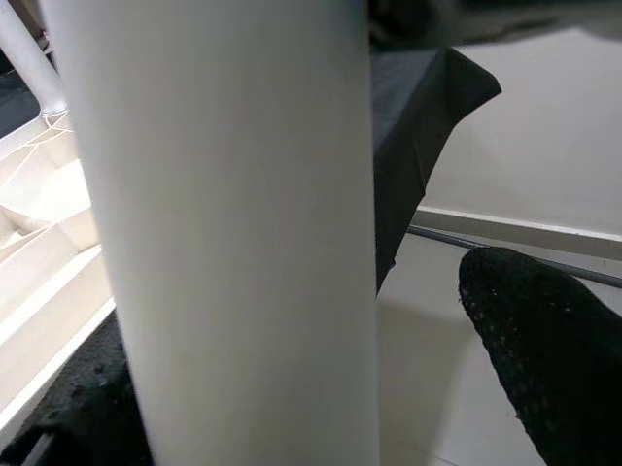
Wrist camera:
Give me the depth of the spot at pixel (37, 359). Answer in a sentence. It's roughly 0.208 metres from the lens.
Which of the spot at pixel (558, 296) and the spot at pixel (89, 239) is at the greater distance from the camera? Answer in a sentence. The spot at pixel (89, 239) sits farther back.
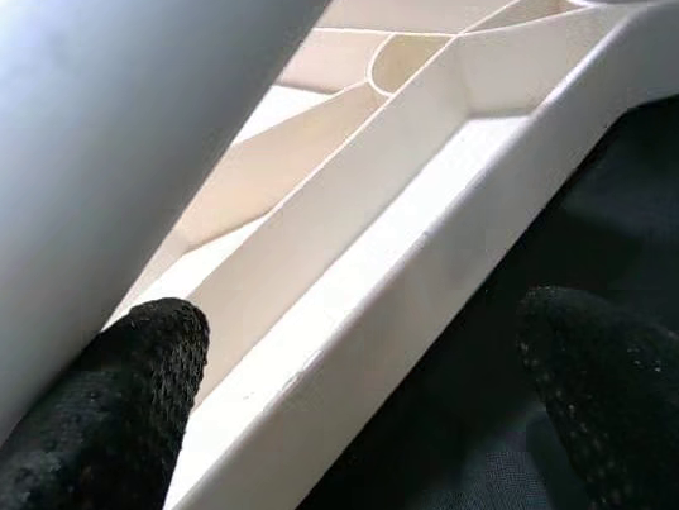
Give me the depth of the spot at pixel (438, 508). Answer in a sentence. It's roughly 0.118 metres from the lens.
Which of the spot at pixel (562, 190) and the spot at pixel (433, 486) is at the greater distance from the camera? Answer in a sentence. The spot at pixel (562, 190) sits farther back.
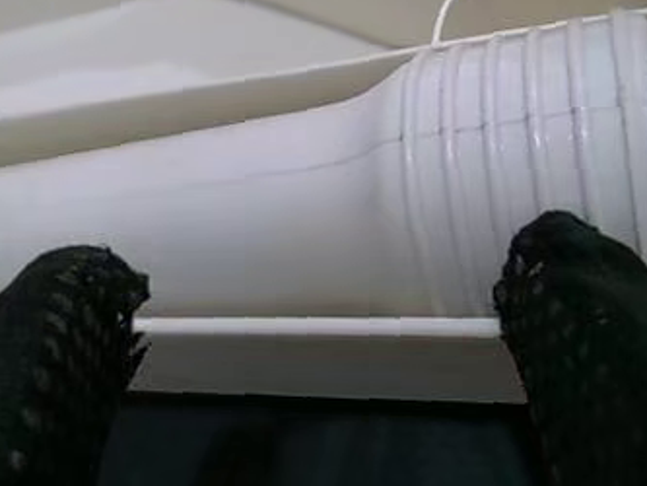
Give me the depth of the spot at pixel (18, 284). Answer in a sentence. It's roughly 0.083 metres from the lens.
Which of the spot at pixel (117, 335) and the spot at pixel (445, 418) is at the greater distance from the camera? Answer in a sentence. The spot at pixel (445, 418) sits farther back.
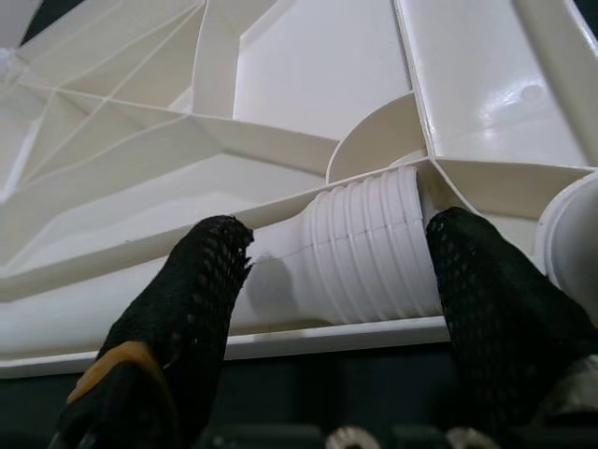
Give me the depth of the spot at pixel (565, 200). Answer in a sentence. It's roughly 0.089 metres from the lens.
Which of the spot at pixel (494, 296) and the spot at pixel (364, 224) is at the greater distance from the camera? Answer in a sentence. The spot at pixel (364, 224) sits farther back.
